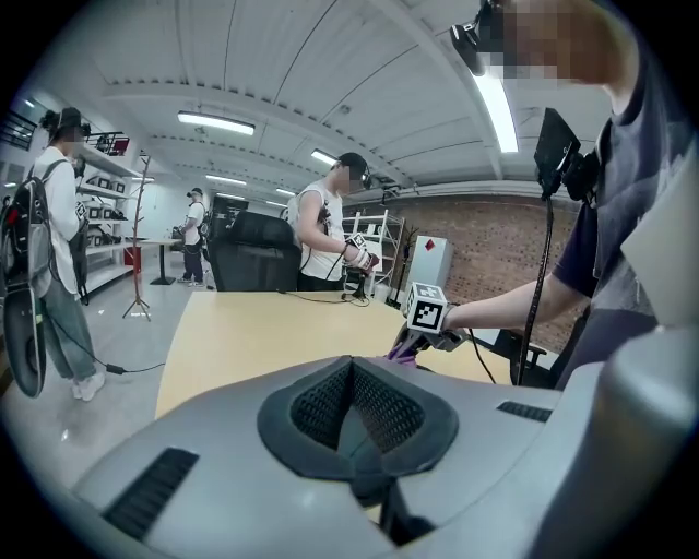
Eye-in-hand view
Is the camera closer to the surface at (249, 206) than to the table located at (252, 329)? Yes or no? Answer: No
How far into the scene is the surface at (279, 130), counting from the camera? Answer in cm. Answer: The depth is 215 cm.
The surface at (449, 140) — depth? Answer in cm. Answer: The depth is 173 cm.
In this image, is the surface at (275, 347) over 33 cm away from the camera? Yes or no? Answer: Yes
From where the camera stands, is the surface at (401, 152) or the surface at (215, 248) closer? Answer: Closer: the surface at (215, 248)
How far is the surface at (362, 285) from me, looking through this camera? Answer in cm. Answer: I'd say 107 cm.
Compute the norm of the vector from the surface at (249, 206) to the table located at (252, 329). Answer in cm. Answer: Close to 568 cm.
